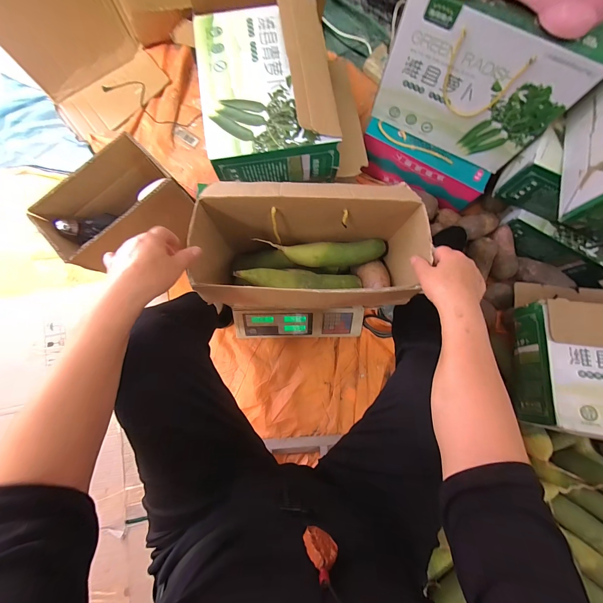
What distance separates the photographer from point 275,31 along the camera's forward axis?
594 mm

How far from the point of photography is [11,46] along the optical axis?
712 millimetres

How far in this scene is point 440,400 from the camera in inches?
12.98

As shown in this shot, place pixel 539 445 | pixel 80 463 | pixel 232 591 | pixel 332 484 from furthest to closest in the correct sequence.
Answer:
pixel 539 445
pixel 332 484
pixel 80 463
pixel 232 591

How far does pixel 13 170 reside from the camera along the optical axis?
849 millimetres

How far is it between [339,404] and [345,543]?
0.446m

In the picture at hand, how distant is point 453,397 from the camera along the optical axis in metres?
0.314

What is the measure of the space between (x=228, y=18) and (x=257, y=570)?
37.07 inches

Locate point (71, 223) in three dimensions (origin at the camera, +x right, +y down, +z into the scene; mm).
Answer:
(-482, -163, 577)

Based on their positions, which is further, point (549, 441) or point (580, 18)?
point (549, 441)

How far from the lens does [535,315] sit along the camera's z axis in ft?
2.013

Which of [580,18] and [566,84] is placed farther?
[566,84]

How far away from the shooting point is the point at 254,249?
0.655m

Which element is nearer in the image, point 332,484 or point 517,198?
point 332,484

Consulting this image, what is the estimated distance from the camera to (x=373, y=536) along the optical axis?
30.9 cm

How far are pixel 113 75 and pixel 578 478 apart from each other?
1709 mm

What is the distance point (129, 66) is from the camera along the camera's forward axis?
88.8 cm

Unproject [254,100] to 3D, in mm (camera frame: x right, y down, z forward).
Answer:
(-95, -409, 563)

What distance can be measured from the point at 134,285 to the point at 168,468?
0.259 meters

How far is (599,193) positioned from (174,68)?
113.5 centimetres

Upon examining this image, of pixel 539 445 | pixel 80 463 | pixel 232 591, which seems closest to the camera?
pixel 232 591

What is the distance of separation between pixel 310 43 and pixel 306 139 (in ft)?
0.689

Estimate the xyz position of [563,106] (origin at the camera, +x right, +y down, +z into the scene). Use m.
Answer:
(0.489, -0.365, 0.515)
